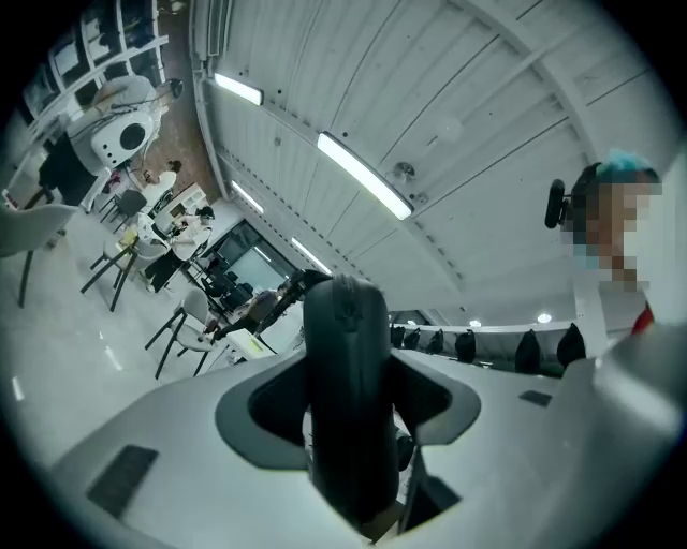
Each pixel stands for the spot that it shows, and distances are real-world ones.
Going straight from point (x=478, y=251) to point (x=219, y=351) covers 9.2ft.
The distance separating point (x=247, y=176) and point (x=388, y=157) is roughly 10.9ft.
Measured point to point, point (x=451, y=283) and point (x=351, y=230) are 5.8ft apart.
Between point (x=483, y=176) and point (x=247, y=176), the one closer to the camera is point (x=483, y=176).
